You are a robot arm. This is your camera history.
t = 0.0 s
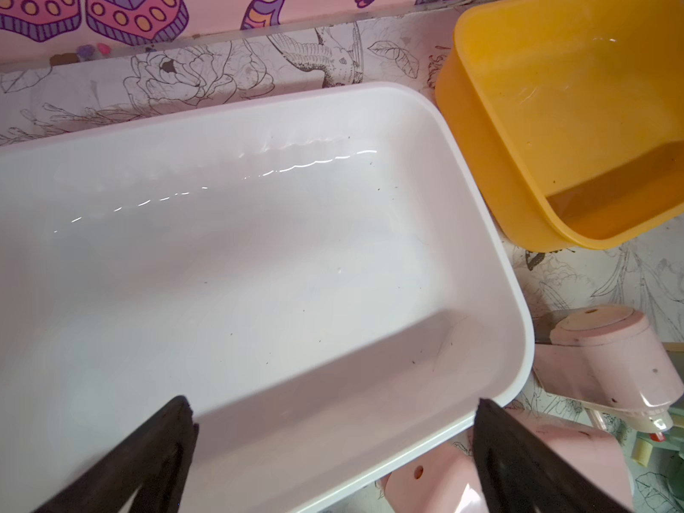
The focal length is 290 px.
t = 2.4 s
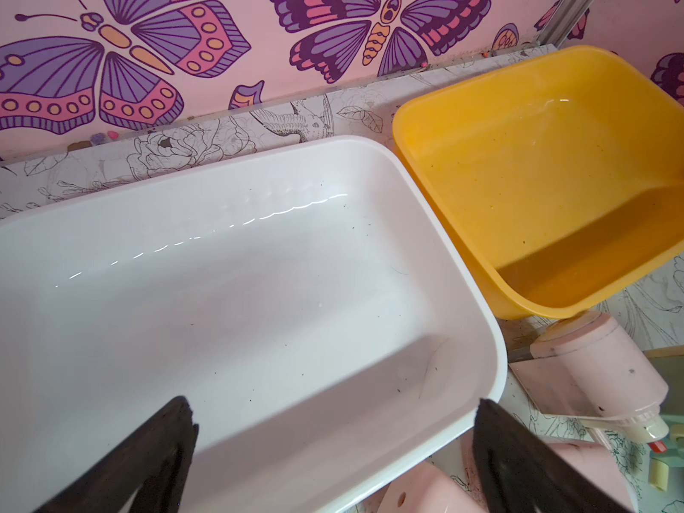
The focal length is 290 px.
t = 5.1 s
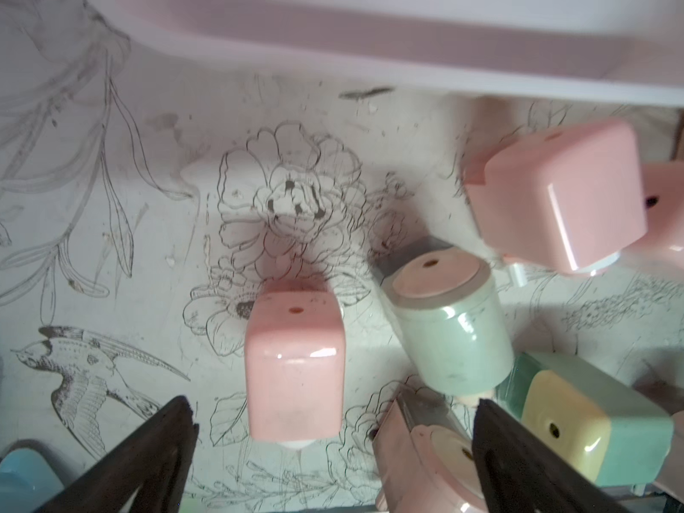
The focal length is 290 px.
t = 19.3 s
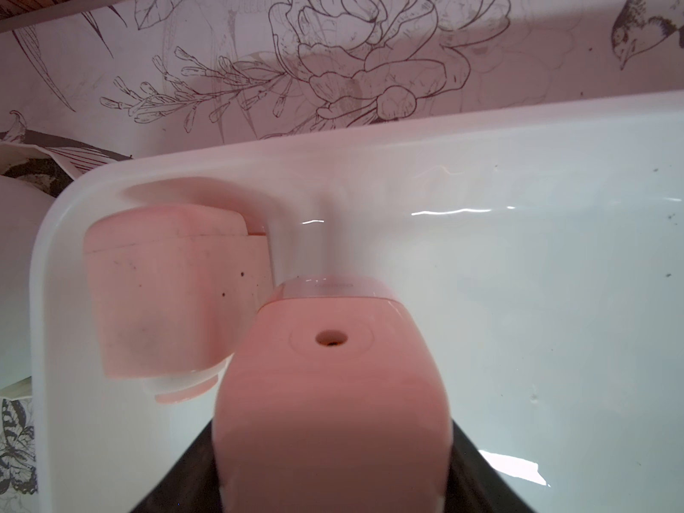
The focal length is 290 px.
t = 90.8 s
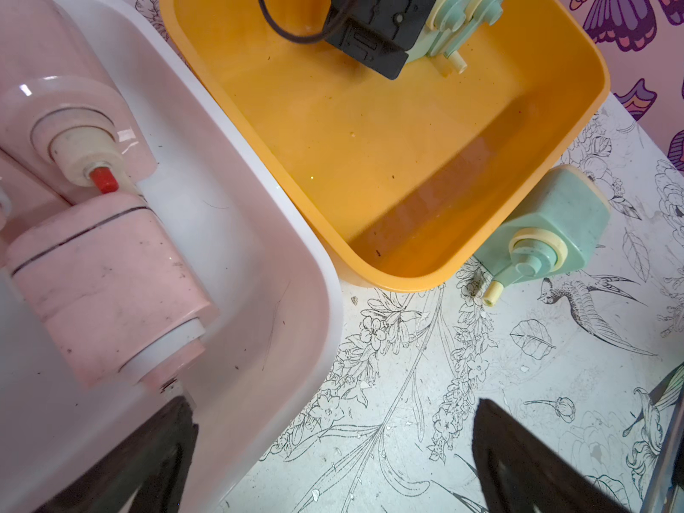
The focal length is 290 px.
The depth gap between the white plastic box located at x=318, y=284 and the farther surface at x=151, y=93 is 2.7 centimetres.
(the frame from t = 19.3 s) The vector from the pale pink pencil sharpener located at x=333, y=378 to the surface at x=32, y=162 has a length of 27.4 centimetres.
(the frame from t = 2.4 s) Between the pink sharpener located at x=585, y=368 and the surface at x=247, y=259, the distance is 28.2 centimetres.
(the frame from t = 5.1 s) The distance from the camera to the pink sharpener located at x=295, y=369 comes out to 14.9 centimetres.
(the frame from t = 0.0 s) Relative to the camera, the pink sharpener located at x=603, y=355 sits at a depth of 21.5 centimetres.
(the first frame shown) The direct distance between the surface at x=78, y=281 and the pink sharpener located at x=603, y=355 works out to 39.7 centimetres.
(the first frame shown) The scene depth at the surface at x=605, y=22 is 36.9 centimetres.
